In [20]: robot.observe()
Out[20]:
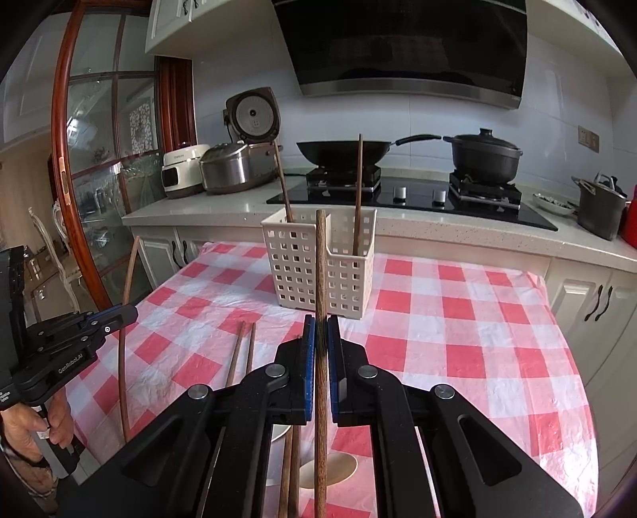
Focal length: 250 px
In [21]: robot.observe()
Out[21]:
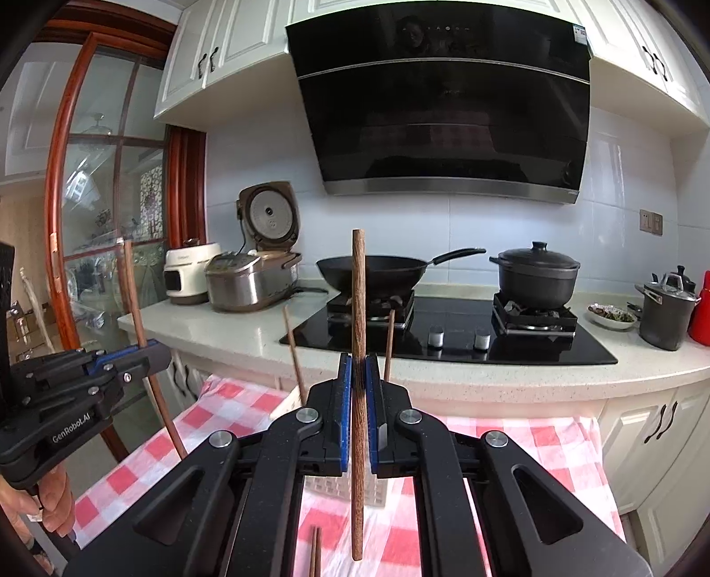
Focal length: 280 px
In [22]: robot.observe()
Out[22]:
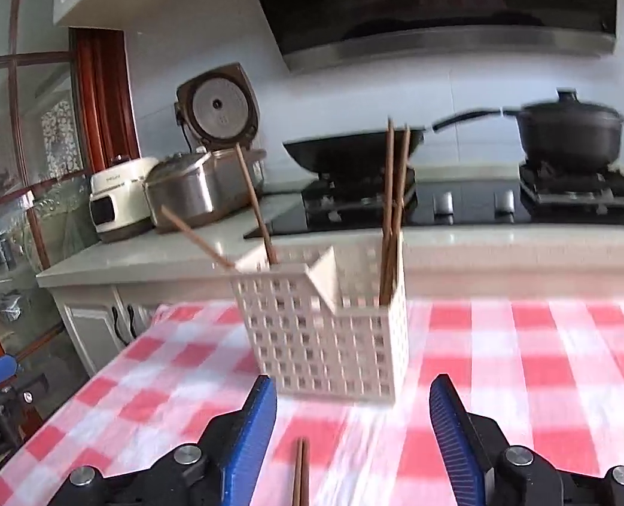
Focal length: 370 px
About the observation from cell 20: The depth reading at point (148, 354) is 30 cm.
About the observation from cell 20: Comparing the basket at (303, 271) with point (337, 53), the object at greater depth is point (337, 53).
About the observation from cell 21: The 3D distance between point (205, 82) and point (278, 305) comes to 90 cm.
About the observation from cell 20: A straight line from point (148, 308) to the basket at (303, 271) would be 34 cm long.
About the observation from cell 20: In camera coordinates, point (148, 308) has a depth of 41 cm.
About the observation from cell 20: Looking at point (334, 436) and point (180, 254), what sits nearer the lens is point (334, 436).
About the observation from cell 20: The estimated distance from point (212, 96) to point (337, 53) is 77 cm.
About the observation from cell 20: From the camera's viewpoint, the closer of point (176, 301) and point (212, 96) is point (176, 301).
